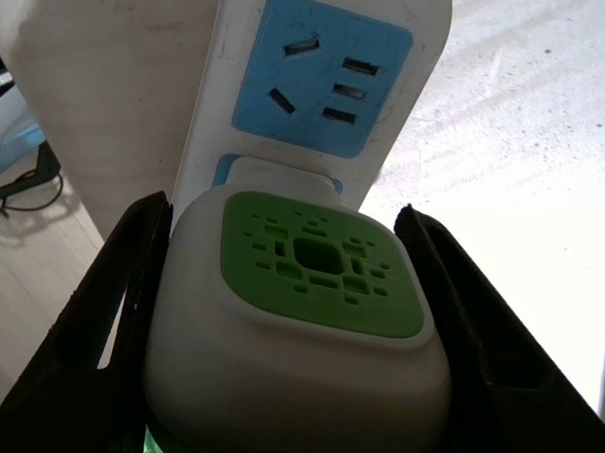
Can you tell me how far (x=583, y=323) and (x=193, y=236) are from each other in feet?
0.703

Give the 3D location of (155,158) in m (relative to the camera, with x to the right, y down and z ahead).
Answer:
(-0.051, -0.024, 0.174)

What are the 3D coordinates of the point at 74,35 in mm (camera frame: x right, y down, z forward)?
(-69, -58, 150)

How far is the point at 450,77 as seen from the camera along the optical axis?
0.175 m

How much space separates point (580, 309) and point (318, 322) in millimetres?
199

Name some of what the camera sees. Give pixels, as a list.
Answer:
- power strip (318, 69)

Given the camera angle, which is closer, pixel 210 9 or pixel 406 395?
pixel 406 395

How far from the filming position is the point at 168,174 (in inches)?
7.00

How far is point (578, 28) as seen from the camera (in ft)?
0.561

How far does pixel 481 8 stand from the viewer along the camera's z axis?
0.535 ft

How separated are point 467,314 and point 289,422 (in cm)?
4.0

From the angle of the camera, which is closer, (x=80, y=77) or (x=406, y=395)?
(x=406, y=395)

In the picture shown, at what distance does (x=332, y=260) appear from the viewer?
0.313ft

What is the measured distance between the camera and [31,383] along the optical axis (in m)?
0.069

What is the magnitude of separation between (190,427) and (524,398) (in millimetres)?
48

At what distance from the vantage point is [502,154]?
192mm

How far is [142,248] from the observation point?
0.103 m

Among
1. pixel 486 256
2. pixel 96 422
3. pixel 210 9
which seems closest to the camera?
pixel 96 422
